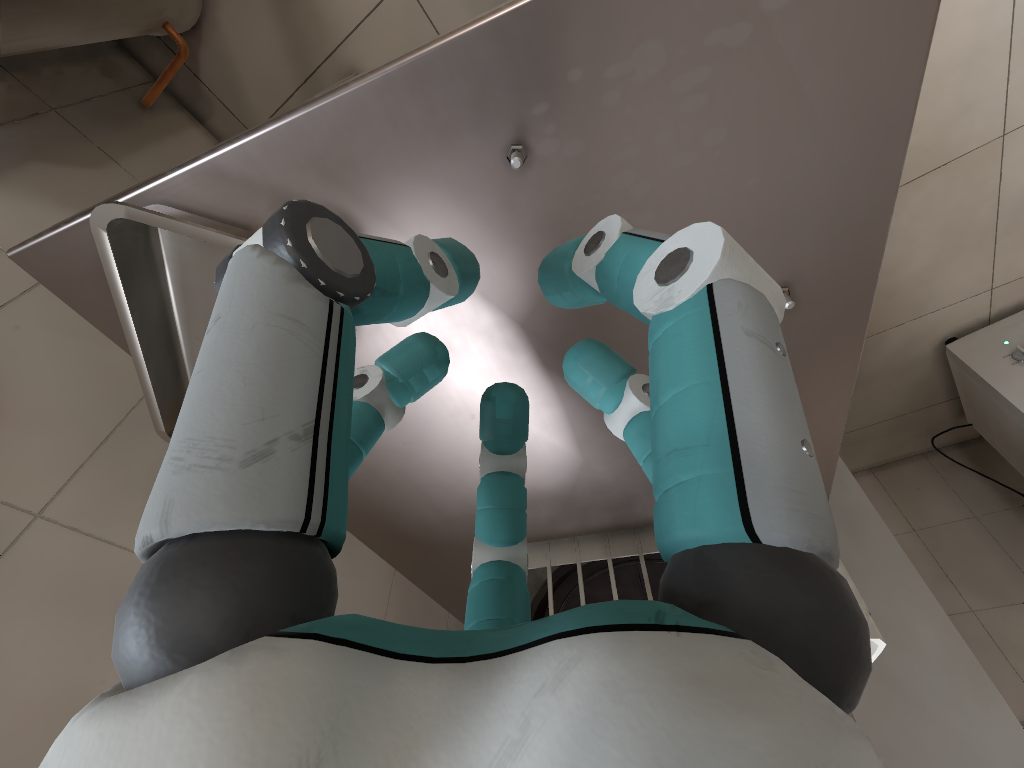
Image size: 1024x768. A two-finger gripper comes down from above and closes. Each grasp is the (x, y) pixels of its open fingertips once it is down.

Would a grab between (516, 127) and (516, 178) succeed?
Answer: Yes

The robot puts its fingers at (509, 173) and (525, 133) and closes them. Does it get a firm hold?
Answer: Yes

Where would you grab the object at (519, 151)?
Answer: [[516, 129], [517, 176]]

